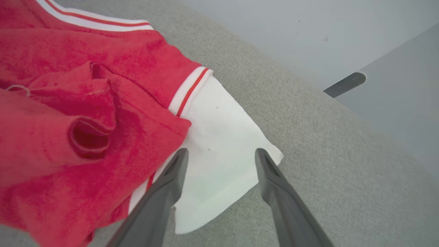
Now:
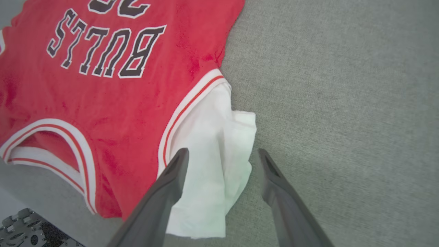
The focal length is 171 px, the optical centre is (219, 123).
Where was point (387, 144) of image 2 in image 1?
out of view
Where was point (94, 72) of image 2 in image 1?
out of view
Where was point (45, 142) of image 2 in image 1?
out of view
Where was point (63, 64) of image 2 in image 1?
out of view
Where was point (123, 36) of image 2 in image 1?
out of view
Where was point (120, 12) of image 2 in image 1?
out of view
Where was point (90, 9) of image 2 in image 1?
out of view
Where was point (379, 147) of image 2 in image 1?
out of view
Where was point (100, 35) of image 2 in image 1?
out of view
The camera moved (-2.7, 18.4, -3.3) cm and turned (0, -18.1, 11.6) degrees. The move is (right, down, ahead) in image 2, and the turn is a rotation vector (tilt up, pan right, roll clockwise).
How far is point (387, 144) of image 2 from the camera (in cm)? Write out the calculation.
Match in image 1: out of view, so can't triangulate
Depth ≈ 14.1 cm
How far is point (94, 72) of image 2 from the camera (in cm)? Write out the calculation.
Match in image 1: out of view, so can't triangulate
Depth ≈ 19.0 cm
